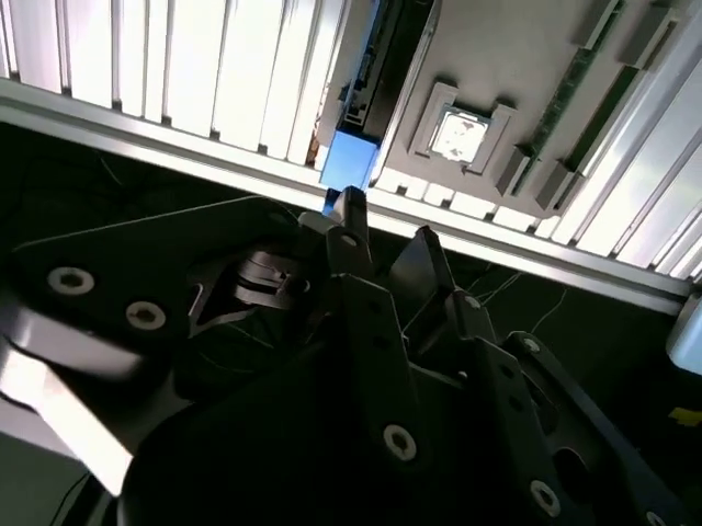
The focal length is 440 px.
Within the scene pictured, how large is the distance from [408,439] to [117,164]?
1.404 m

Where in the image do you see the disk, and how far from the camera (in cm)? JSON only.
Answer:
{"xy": [349, 164], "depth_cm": 19.0}

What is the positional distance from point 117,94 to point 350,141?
0.822 feet

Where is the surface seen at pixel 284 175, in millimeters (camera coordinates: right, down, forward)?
(-55, -72, 365)

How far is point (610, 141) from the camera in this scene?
0.330 m

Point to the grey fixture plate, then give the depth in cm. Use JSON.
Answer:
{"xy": [516, 56], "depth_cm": 29.6}

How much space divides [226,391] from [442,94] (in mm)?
285

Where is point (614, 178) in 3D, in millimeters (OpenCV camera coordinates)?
(213, -66, 345)

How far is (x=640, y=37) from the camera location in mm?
276

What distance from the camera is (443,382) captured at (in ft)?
0.299

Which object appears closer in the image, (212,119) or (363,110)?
(363,110)

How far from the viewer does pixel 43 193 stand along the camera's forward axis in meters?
1.316

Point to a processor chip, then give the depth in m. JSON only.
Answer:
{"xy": [455, 132], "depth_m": 0.315}

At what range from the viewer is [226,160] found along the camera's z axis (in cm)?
36.3

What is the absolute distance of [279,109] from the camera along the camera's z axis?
333 mm

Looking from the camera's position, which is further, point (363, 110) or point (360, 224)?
point (363, 110)

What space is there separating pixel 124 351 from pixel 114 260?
2.0 cm

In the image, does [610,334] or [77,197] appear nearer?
[77,197]

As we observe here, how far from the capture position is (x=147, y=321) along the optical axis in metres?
0.069

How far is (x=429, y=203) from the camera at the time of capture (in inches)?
14.49
